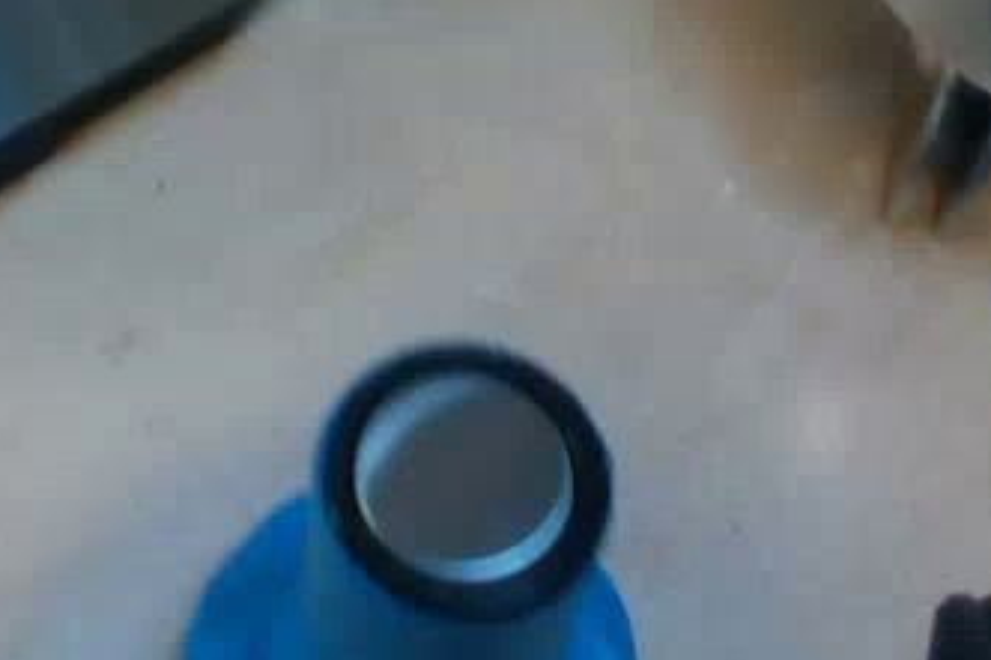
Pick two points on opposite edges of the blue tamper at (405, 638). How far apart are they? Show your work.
True size ~ 4.9 cm
Edges: (185, 657), (628, 620)
Size in pixels = sqrt((628 - 185)**2 + (657 - 620)**2) = 445 px
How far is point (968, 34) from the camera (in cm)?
20.5
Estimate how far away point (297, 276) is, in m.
0.234
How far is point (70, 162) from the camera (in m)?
0.239
